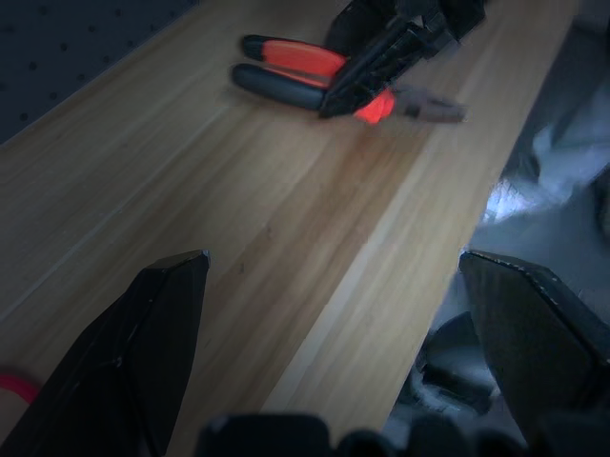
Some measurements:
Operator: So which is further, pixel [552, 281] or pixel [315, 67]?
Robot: pixel [315, 67]
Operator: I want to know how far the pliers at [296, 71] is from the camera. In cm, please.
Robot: 24.3 centimetres
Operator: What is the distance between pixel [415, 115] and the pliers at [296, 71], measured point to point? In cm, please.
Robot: 9.0 centimetres
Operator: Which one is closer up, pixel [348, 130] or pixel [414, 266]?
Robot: pixel [414, 266]
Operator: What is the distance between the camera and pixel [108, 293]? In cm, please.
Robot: 20.6 centimetres
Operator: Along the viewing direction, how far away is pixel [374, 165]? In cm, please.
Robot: 25.4 centimetres
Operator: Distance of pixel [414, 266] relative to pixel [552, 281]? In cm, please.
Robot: 15.4 centimetres
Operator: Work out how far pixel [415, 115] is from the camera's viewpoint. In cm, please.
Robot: 26.7 centimetres
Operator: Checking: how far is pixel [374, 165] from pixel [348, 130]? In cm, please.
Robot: 3.3 centimetres
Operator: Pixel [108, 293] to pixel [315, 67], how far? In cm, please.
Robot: 18.3 centimetres
